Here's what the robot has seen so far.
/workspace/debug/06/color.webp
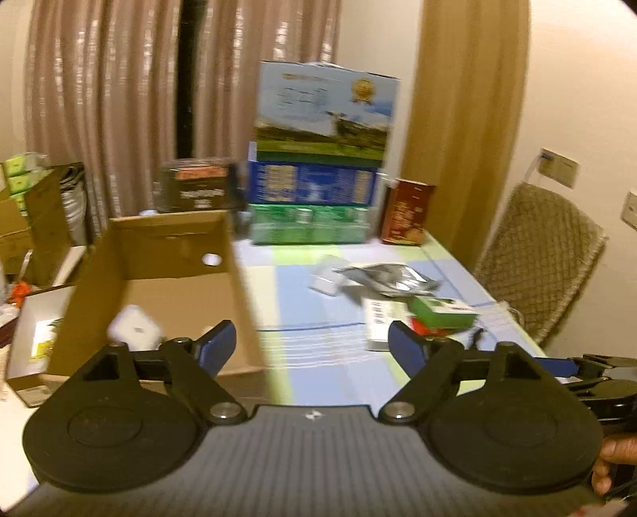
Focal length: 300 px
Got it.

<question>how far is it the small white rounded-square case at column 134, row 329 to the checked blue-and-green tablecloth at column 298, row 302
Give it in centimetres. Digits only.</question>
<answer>27.1</answer>
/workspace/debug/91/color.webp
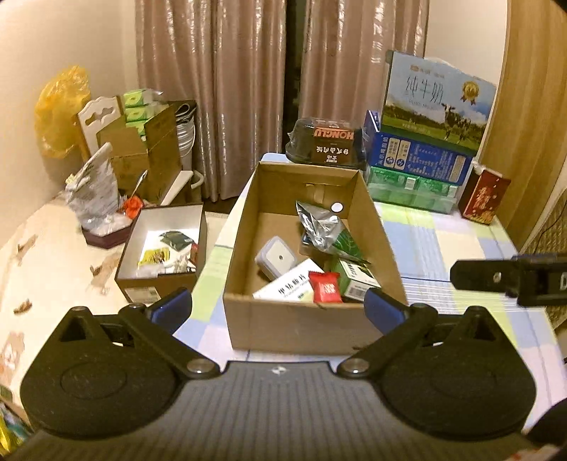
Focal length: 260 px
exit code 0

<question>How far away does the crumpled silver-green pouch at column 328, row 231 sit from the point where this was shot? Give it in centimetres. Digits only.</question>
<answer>43.9</answer>
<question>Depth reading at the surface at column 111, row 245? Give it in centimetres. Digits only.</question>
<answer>84.9</answer>
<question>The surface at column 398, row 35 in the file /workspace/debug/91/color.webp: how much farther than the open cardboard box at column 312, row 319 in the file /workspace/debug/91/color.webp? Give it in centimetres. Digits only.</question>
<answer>84.4</answer>
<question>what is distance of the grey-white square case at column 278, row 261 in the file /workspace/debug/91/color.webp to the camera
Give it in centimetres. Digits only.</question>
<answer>43.4</answer>
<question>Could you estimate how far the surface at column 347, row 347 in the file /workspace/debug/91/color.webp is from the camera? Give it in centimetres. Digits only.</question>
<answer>32.3</answer>
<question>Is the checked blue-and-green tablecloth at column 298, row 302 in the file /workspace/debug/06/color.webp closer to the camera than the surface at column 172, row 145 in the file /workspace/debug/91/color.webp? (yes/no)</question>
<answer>yes</answer>
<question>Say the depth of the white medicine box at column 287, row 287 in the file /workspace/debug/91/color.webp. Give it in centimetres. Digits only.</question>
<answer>37.4</answer>
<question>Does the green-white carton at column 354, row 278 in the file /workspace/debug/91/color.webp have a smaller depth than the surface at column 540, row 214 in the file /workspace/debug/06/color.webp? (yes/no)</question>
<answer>yes</answer>
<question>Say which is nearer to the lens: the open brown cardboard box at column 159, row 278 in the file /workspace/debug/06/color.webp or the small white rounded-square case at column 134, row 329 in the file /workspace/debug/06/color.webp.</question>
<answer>small white rounded-square case</answer>
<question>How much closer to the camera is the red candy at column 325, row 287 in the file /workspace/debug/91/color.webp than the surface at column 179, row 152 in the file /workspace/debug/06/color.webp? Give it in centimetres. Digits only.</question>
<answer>106.9</answer>
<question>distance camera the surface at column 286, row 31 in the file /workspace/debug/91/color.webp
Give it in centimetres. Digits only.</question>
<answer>123.4</answer>
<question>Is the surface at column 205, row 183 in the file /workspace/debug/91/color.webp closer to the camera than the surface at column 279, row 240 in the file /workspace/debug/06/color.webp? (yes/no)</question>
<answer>no</answer>
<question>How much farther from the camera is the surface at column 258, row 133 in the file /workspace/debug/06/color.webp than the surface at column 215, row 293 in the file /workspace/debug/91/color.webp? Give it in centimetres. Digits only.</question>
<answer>10.6</answer>
